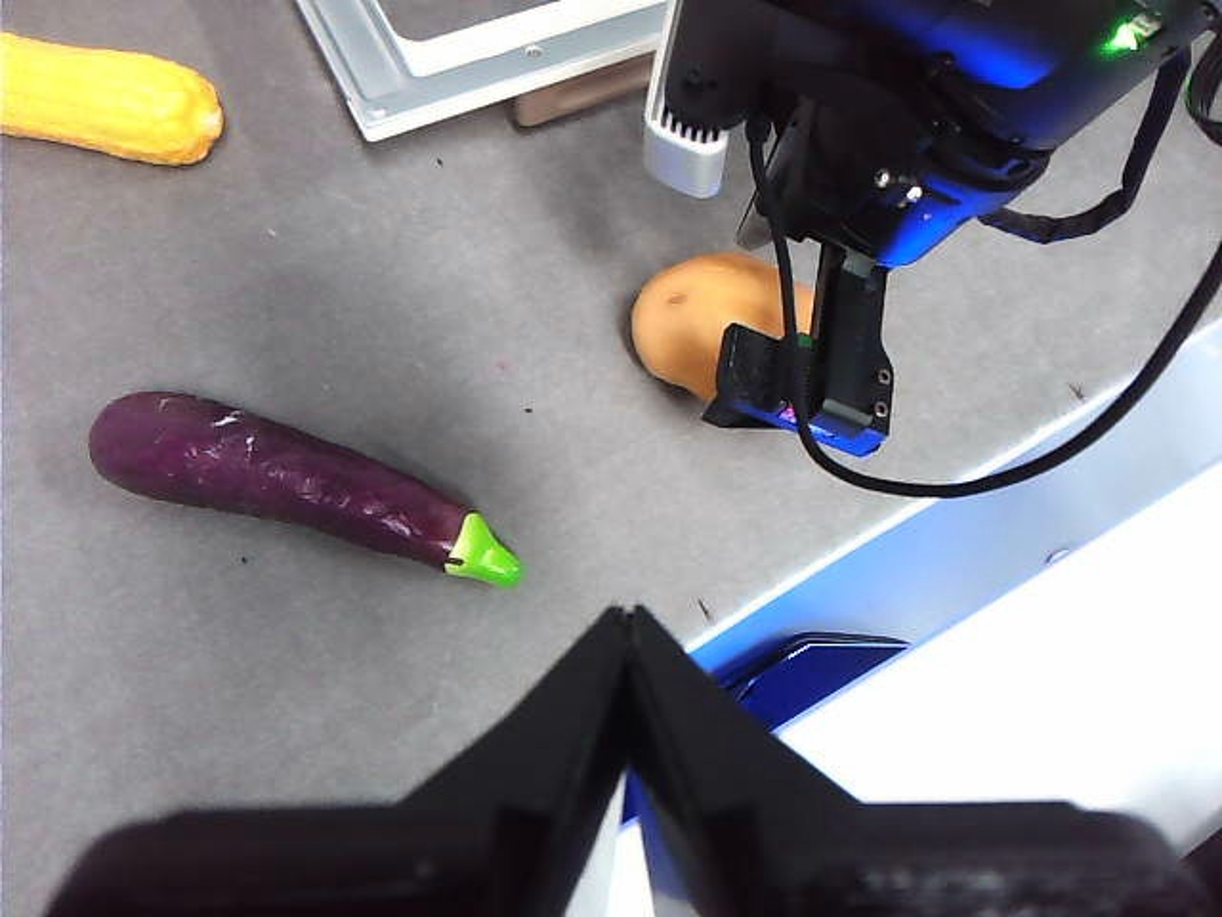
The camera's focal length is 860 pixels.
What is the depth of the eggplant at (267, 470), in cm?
31.7
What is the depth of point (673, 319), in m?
0.377
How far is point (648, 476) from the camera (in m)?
0.383
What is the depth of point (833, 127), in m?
0.246
